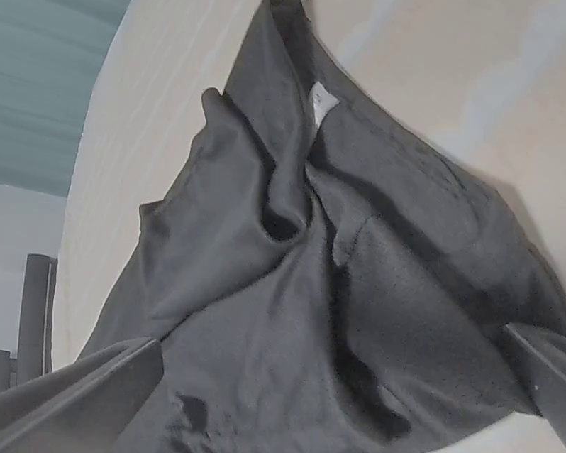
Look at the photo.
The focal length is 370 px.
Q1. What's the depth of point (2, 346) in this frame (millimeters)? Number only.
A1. 1904

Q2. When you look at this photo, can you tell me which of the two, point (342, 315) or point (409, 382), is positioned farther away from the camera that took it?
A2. point (342, 315)

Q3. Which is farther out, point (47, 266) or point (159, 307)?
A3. point (47, 266)

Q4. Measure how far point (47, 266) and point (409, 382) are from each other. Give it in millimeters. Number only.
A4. 2678

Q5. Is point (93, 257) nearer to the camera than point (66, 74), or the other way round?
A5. point (93, 257)

